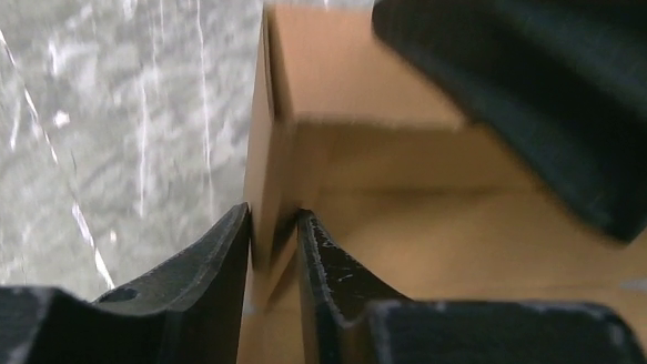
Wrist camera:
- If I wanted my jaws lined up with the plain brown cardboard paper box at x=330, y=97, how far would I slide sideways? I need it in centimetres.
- Around 1.5 cm to the right.
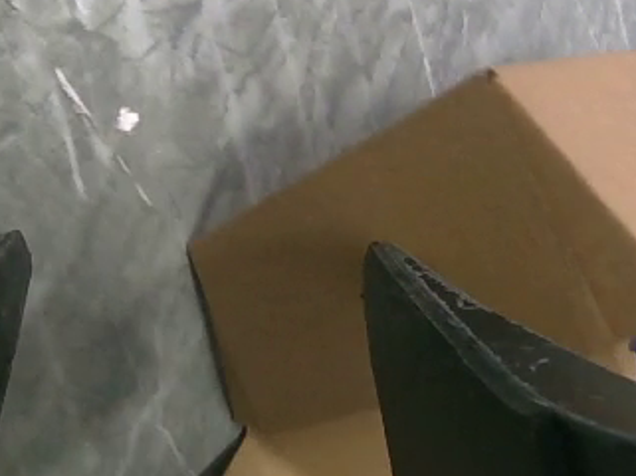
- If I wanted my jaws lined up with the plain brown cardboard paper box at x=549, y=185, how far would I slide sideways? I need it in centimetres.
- Around 6.1 cm to the right.
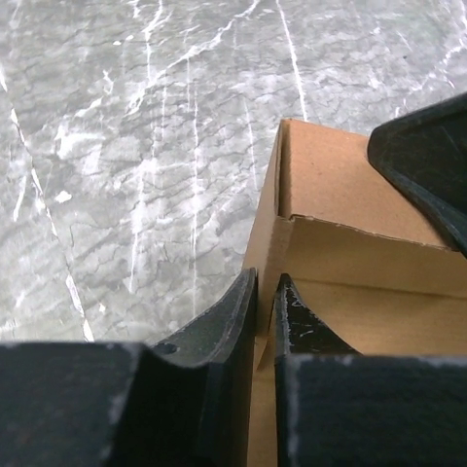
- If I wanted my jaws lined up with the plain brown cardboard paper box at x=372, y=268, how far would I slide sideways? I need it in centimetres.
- Around 5.1 cm to the right.
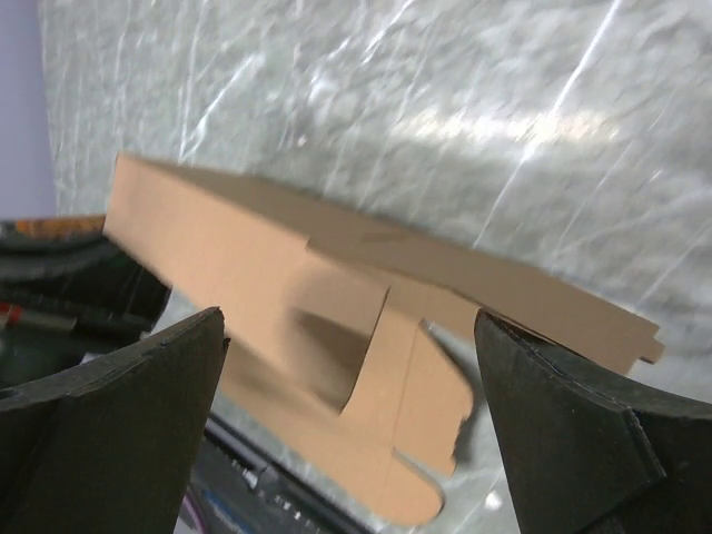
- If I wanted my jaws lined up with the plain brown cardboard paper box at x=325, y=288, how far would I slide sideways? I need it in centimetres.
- Around 1.0 cm to the left.
